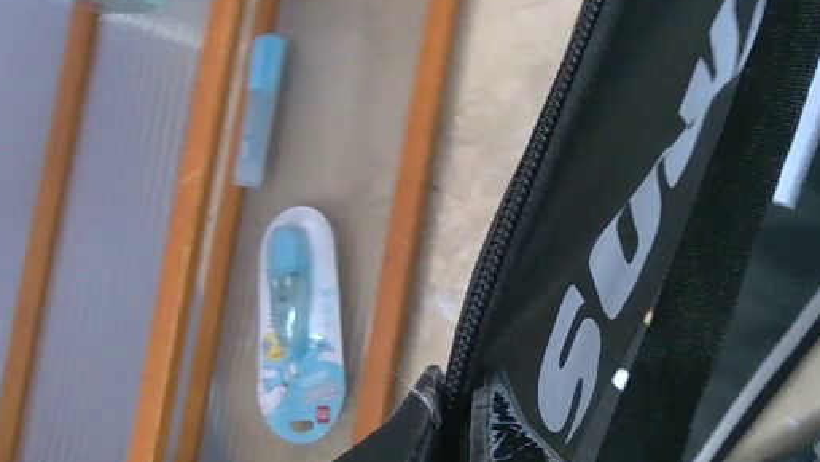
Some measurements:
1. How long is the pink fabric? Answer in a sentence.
The camera can't see the pink fabric from here.
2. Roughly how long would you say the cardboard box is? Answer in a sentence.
I can't spot any cardboard box.
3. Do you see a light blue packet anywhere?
yes
